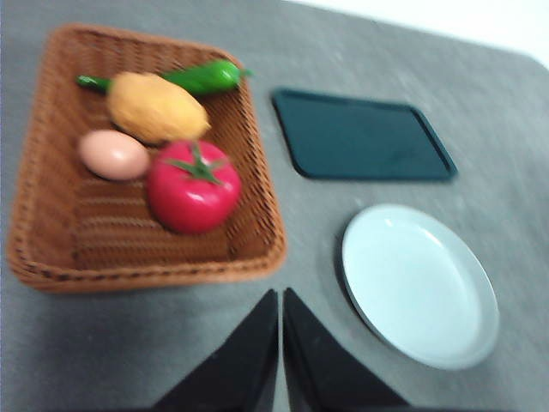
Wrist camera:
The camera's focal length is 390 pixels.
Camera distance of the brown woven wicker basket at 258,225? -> 0.347 m
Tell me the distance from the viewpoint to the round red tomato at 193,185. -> 0.310 m
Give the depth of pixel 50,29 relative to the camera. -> 0.469 m
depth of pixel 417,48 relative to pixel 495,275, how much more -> 0.326 m
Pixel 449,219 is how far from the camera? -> 0.522 m
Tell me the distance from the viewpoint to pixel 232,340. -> 0.090 m
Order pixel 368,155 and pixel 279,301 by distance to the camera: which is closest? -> Pixel 279,301
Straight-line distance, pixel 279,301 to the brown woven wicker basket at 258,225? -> 0.076 m
